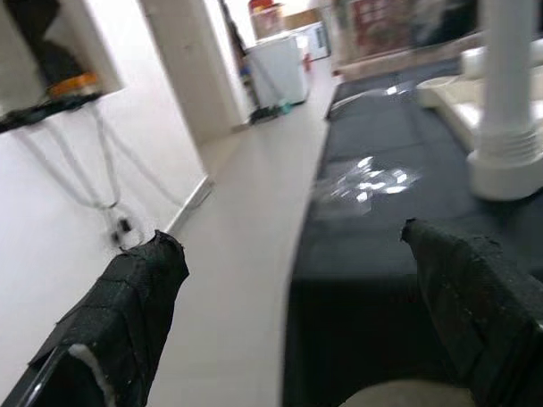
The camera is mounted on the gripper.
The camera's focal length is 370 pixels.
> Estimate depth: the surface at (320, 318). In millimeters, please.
305 mm.
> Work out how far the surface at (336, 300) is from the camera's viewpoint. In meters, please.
0.298 m.
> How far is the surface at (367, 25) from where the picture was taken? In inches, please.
46.1 in.
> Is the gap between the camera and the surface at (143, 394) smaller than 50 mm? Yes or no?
No.
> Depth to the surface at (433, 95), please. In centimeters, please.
57.4 cm.
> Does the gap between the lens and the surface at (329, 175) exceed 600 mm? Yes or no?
No.
